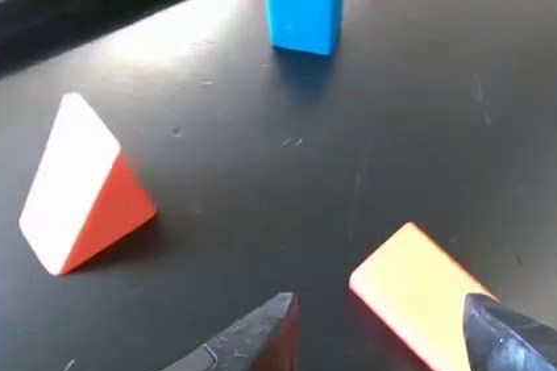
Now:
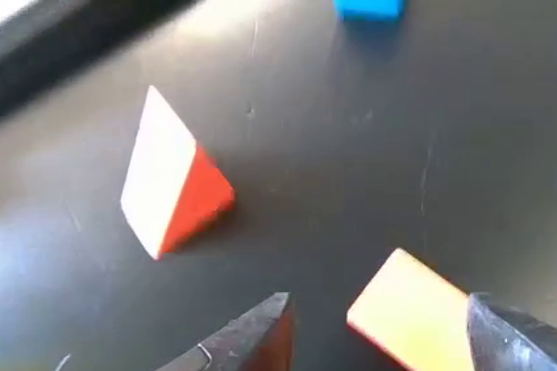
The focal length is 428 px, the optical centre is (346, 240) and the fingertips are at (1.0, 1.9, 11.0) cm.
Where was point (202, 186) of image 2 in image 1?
[119, 198]
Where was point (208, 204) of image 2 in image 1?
[125, 218]
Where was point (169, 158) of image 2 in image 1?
[84, 165]
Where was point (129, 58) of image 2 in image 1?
[41, 74]
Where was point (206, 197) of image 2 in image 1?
[123, 211]
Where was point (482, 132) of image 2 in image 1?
[409, 158]
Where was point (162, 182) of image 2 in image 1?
[72, 190]
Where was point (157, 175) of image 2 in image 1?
[67, 183]
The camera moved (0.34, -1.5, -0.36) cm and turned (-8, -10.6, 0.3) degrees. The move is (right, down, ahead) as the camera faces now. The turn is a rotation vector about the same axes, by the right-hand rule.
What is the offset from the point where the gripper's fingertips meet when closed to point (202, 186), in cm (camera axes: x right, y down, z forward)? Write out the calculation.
Same point in image 1: (119, 198)
Lens distortion: small
Corrected for the turn = (119, 198) rotated by (8, 10.6, -0.3) degrees = (208, 143)
Parallax in y = 143 - 186 = -43 px
Pixels from centre = 143 - 240 = -97 px
Depth = (focal length * move down - pixels from centre * move ahead) / parallax = (428 * (-1.5) - (-97) * (-0.36)) / (-43) = (-642 - 34.92) / (-43) = -676.92 / (-43) = 15.7 cm
Right of the camera = (x - centre x) * depth / focal length = (202 - 346) * 15.7 / 428 = -5.3 cm
Down from the camera = (y - centre y) * depth / focal length = (186 - 240) * 15.7 / 428 = -2.0 cm
From the fingertips = (right, down, depth) - fingertips = (-5.3, -2.0, 15.7) - (1.0, 1.9, 11.0) = (-6.3, -3.9, 4.7) cm
Would closing now pinch that exact spot? no
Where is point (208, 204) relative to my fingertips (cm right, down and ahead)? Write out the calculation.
Same point in image 1: (125, 218)
Lens distortion: small
Corrected for the turn = (125, 218) rotated by (8, 10.6, -0.3) degrees = (215, 162)
Parallax in y = 162 - 204 = -42 px
Pixels from centre = 162 - 240 = -78 px
Depth = (focal length * move down - pixels from centre * move ahead) / parallax = (428 * (-1.5) - (-78) * (-0.36)) / (-42) = (-642 - 28.08) / (-42) = -670.08 / (-42) = 16.0 cm
Right of the camera = (x - centre x) * depth / focal length = (208 - 346) * 16.0 / 428 = -5.2 cm
Down from the camera = (y - centre y) * depth / focal length = (204 - 240) * 16.0 / 428 = -1.3 cm
From the fingertips = (right, down, depth) - fingertips = (-5.2, -1.3, 16.0) - (1.0, 1.9, 11.0) = (-6.2, -3.2, 5.0) cm
Would closing now pinch that exact spot? no
